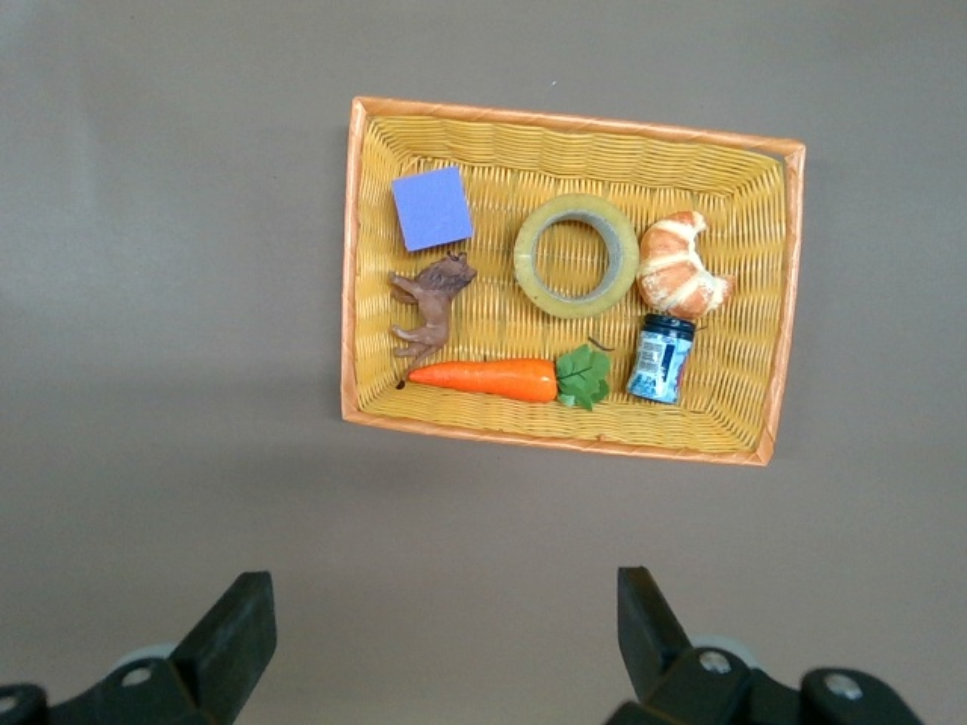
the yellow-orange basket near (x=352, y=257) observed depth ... 50.1 cm
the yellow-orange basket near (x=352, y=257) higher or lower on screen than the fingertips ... higher
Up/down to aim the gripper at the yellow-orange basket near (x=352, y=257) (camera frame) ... up
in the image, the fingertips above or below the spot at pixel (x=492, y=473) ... below
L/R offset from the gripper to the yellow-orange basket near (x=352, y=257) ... left: 10.1 cm
